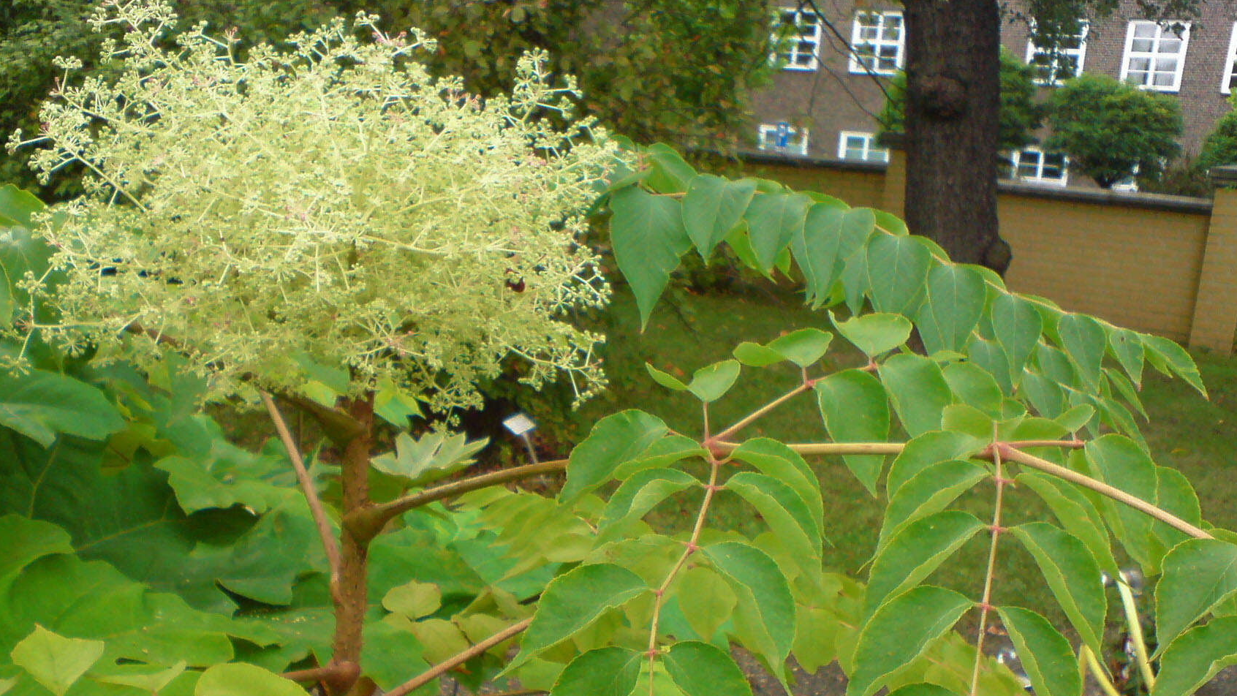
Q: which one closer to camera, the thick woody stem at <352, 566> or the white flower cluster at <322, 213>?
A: the white flower cluster
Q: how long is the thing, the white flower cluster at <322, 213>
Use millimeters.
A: about 409 millimeters
